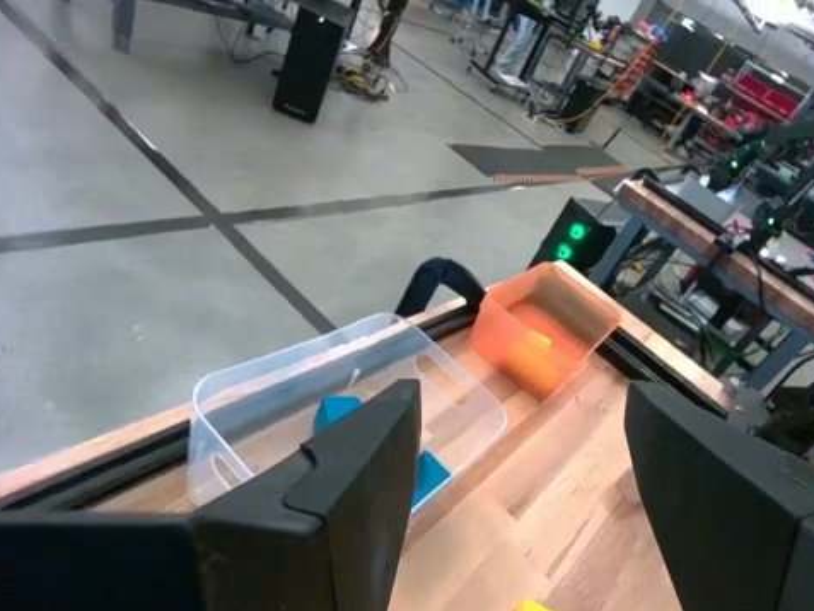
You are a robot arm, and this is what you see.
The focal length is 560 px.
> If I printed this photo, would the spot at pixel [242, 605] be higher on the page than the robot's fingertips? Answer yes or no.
No
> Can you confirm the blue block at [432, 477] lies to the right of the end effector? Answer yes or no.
No
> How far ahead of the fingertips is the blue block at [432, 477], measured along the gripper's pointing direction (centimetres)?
25.0
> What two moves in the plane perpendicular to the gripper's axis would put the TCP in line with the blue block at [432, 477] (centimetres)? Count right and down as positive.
[-4.9, 20.1]
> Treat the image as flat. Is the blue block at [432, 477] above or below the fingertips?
Below
